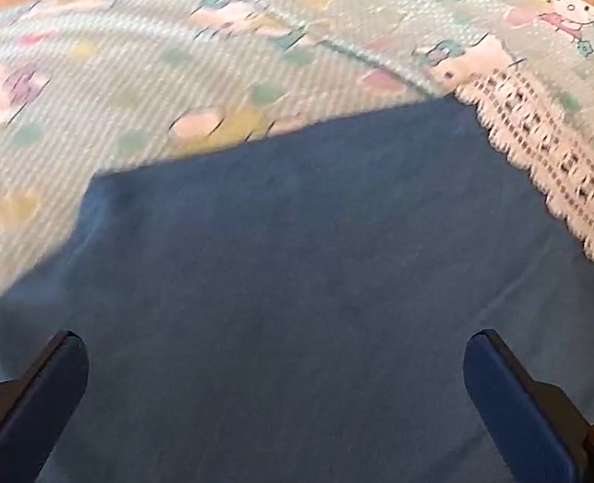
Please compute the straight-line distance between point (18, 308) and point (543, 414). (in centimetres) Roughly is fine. approximately 21 centimetres
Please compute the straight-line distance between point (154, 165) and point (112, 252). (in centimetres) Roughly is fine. approximately 6 centimetres
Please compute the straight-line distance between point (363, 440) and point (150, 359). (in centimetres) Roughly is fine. approximately 9 centimetres
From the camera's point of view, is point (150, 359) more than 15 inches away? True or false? false
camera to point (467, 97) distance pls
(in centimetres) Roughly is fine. approximately 28 centimetres
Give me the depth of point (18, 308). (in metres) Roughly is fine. approximately 0.19 metres
